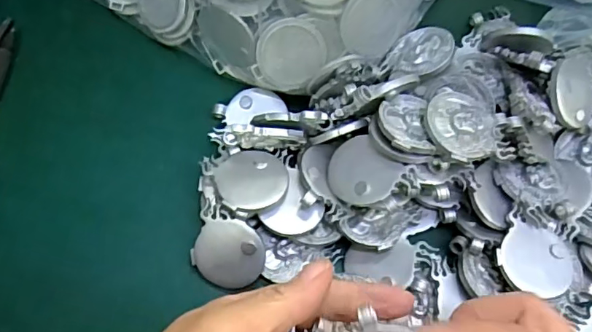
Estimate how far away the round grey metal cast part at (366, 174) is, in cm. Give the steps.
Opposite edges: (334, 151), (388, 195)
Real size ~ 3.8 cm
Apparent size = sqrt((388 - 334)**2 + (195 - 151)**2) = 70 px
Focal length ~ 520 px
Depth = focal length * real size / apparent size = 520 * 3.8 / 70 = 28.2 cm
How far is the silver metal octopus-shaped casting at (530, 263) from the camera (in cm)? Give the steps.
Opposite edges: (500, 244), (573, 280)
Real size ~ 4.3 cm
Apparent size = sqrt((573 - 500)**2 + (280 - 244)**2) = 81 px
Depth = focal length * real size / apparent size = 520 * 4.3 / 81 = 27.6 cm
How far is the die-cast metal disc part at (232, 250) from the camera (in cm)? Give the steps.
Opposite edges: (190, 254), (265, 254)
Real size ~ 4.1 cm
Apparent size = 265 - 190 = 75 px
Depth = focal length * real size / apparent size = 520 * 4.1 / 75 = 28.4 cm
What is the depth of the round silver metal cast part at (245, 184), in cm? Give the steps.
Opposite edges: (213, 179), (288, 179)
Real size ~ 4.2 cm
Apparent size = 288 - 213 = 75 px
Depth = focal length * real size / apparent size = 520 * 4.2 / 75 = 29.1 cm
